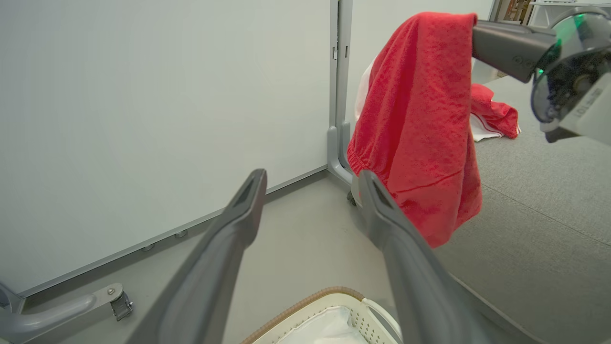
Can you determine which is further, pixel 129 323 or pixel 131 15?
pixel 129 323

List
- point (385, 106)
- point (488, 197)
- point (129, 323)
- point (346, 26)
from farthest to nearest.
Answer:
1. point (346, 26)
2. point (129, 323)
3. point (488, 197)
4. point (385, 106)

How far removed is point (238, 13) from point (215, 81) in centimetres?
16.4

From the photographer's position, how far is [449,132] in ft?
0.58

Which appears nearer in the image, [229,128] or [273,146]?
[229,128]

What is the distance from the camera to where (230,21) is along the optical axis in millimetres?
520

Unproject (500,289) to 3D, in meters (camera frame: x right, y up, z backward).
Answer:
(0.355, -0.199, -0.405)

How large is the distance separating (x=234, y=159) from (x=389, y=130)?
563mm

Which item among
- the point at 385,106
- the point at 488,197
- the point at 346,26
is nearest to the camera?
the point at 385,106

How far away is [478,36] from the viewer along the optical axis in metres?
0.16

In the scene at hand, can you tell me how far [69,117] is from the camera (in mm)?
440

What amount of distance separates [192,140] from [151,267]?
41.1 centimetres

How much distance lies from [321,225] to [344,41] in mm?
591

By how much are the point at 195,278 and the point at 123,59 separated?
58.3 centimetres

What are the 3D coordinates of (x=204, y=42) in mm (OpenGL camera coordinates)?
(-236, 317, -513)

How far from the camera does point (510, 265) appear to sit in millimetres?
380

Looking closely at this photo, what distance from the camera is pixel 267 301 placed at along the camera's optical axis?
1.912ft

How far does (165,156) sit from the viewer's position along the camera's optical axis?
1.914 ft

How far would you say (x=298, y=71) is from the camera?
67.6 centimetres

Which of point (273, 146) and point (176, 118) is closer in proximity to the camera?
point (176, 118)

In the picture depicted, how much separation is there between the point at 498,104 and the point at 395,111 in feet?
1.28

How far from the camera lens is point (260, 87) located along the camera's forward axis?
637 millimetres

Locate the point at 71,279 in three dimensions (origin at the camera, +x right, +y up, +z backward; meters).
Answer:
(-0.703, -0.292, -0.637)
